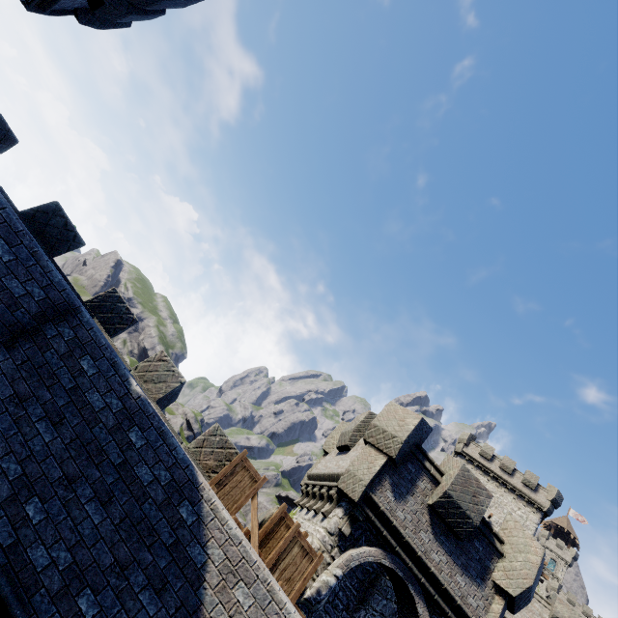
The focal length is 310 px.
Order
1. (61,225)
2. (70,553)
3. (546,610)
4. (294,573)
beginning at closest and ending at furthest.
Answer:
1. (70,553)
2. (294,573)
3. (61,225)
4. (546,610)

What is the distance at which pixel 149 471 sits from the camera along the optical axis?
5066 mm

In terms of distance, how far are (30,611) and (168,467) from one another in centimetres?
216

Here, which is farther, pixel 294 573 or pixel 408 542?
pixel 408 542

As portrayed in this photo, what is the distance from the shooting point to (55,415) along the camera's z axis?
16.7ft

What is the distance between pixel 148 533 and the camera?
471cm

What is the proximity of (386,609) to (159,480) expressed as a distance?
10.8m

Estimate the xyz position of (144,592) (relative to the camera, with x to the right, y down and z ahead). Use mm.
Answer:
(-2350, 4045, 4410)

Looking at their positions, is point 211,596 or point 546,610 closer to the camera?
point 211,596

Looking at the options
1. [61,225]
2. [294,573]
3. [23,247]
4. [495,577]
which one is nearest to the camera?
[23,247]

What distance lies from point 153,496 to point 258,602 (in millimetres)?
2260

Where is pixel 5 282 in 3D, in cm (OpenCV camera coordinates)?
(-513, -45, 522)

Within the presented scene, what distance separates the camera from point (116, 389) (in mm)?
5480

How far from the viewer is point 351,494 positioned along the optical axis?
31.7 feet

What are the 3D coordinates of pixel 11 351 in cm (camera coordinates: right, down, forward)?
(-514, 72, 533)

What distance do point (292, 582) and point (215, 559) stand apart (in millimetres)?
4610

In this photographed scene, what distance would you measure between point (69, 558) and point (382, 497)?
824 centimetres

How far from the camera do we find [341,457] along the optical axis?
12.6 meters

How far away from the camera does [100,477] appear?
487 centimetres

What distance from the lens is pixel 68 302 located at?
5.82 meters

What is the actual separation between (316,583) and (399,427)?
5.05 metres

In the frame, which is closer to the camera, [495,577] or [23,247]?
[23,247]

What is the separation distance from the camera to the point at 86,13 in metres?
10.6
